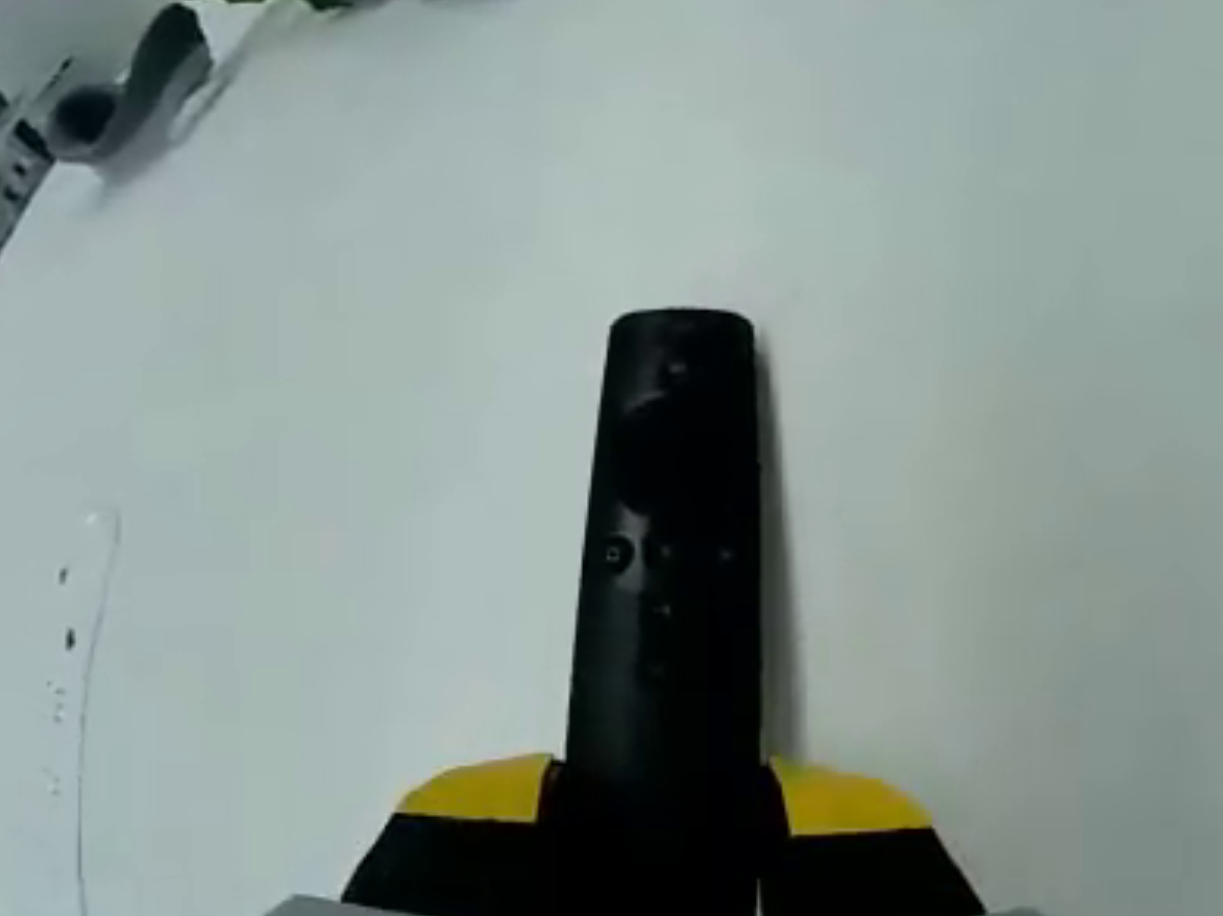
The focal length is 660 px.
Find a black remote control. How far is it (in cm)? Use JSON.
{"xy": [655, 798], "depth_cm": 9.8}
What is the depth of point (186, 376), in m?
0.228
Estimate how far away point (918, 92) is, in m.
0.204
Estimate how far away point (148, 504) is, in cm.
20.5
